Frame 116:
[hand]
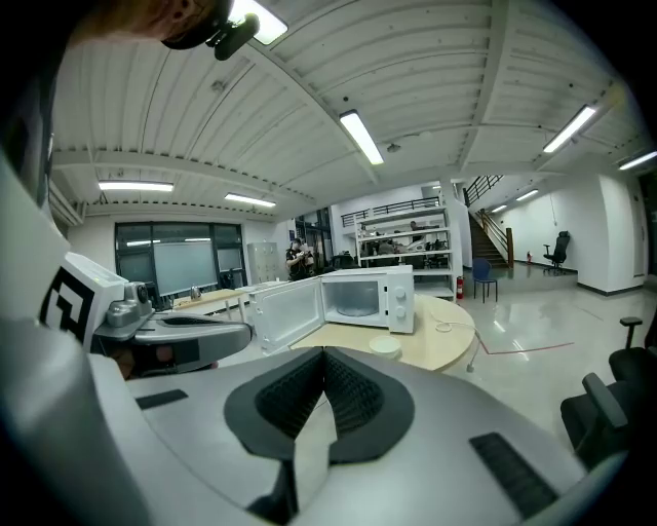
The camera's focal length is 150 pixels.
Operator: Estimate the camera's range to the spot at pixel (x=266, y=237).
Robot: Approx. 476 centimeters
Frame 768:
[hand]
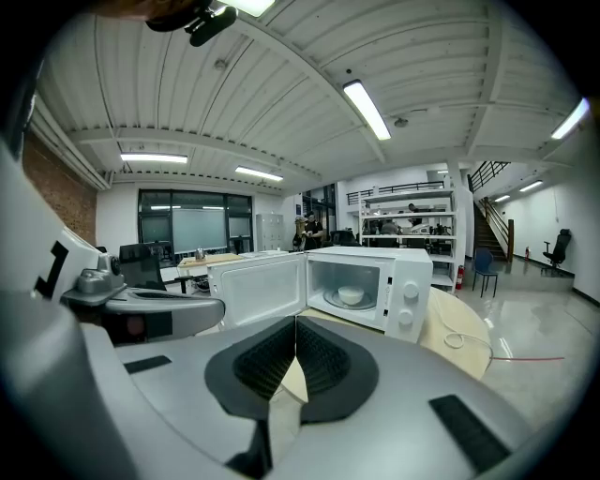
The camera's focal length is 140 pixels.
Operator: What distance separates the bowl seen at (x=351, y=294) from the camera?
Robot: Approx. 50 centimeters
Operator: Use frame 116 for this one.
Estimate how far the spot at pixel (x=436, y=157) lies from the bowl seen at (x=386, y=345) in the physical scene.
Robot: Approx. 374 centimeters
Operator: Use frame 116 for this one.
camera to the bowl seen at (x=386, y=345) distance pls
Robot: Approx. 45 centimeters
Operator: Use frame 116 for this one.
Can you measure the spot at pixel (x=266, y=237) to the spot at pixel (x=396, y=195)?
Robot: Approx. 477 centimeters
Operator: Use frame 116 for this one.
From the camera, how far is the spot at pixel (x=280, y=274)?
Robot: Approx. 501 centimeters
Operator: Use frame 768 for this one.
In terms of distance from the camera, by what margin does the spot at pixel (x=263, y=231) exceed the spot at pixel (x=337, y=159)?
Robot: Approx. 142 centimeters
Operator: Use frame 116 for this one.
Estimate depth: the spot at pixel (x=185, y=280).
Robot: Approx. 324 centimeters
